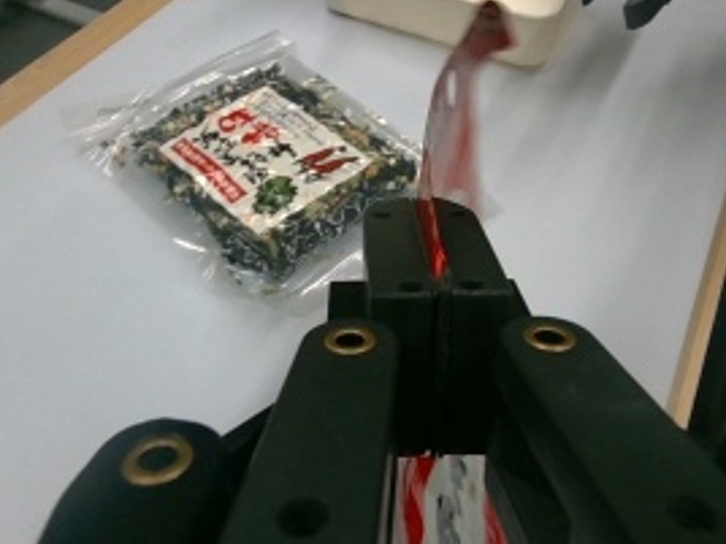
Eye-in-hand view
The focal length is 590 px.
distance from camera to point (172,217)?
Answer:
roughly 39.5 cm
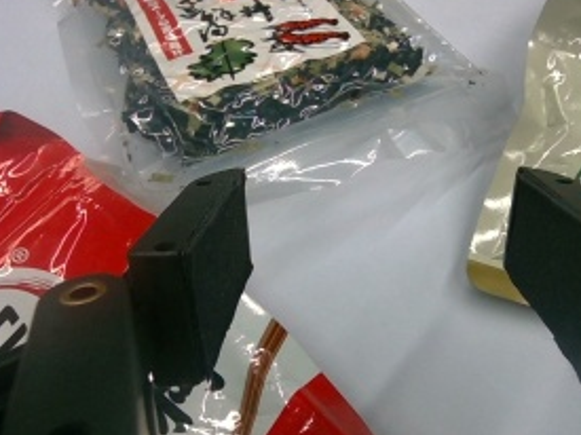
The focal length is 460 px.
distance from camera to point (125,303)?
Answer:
roughly 7.4 cm
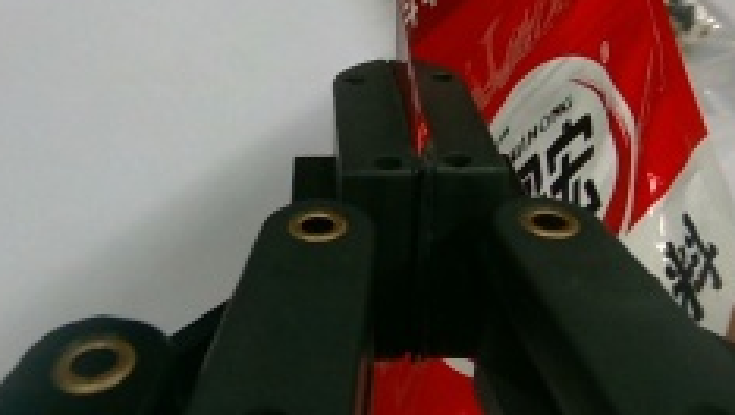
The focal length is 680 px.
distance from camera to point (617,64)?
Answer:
roughly 14.6 cm
